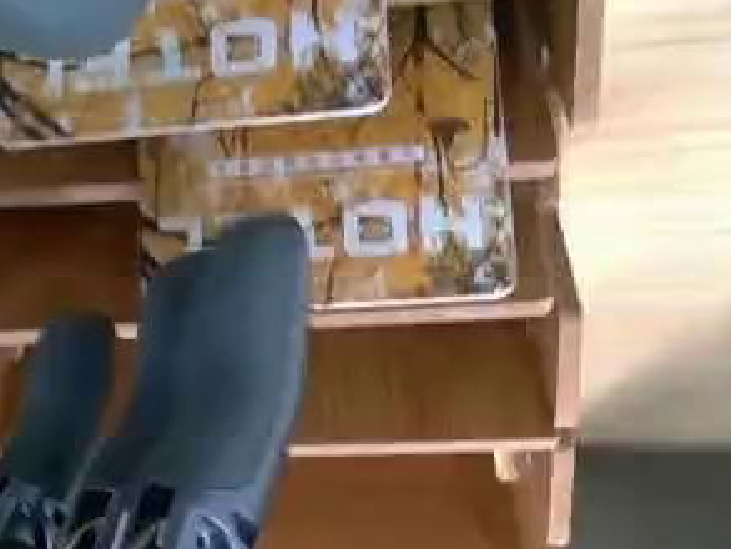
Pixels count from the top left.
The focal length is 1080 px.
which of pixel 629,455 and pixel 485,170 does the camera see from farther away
Pixel 629,455 is farther.
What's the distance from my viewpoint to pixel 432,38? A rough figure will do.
Roughly 7 in from the viewpoint.
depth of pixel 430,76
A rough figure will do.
It's roughly 7 in from the lens.
